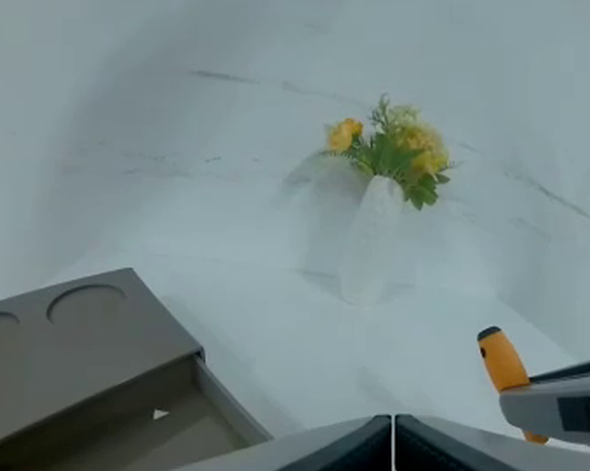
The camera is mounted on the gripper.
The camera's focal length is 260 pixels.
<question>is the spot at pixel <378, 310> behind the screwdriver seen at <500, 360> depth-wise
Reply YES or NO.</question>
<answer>YES.</answer>
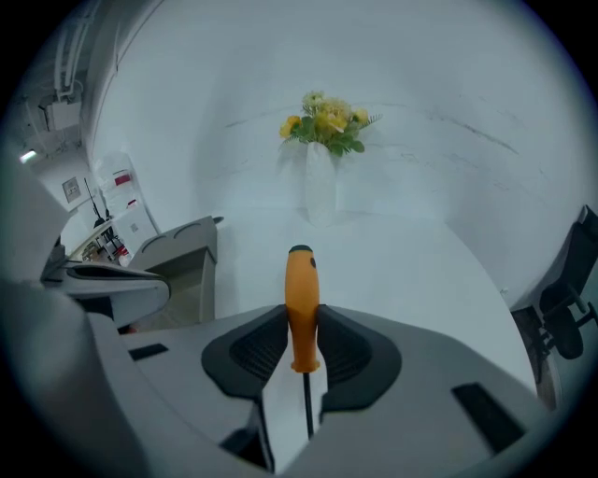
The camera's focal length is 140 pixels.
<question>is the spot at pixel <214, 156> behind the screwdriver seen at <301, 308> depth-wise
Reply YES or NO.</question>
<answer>YES.</answer>
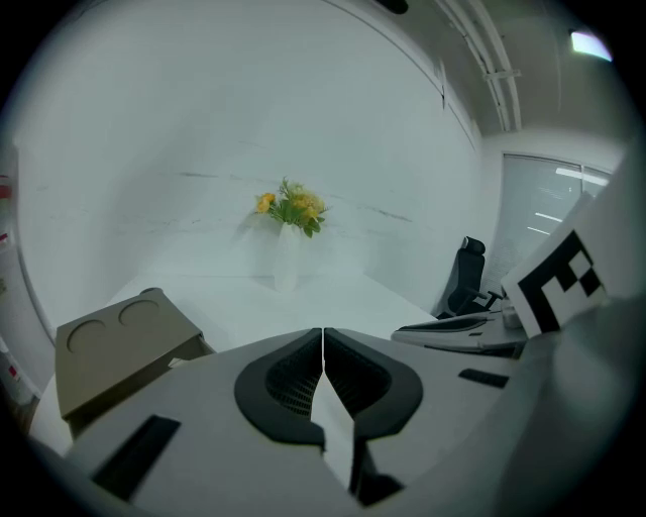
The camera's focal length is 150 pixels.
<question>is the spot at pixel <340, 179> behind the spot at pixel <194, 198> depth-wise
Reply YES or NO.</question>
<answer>YES.</answer>
